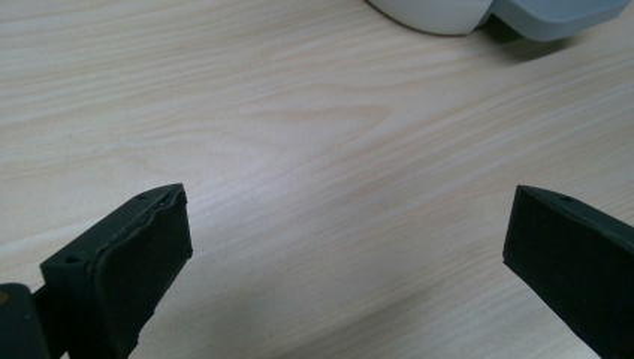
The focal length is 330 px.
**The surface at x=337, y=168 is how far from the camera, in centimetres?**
14.6

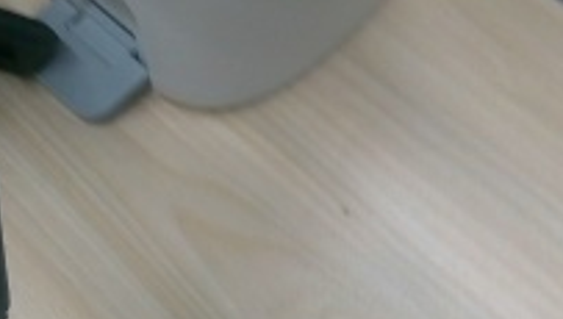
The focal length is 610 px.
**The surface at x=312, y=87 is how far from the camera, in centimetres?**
31.0

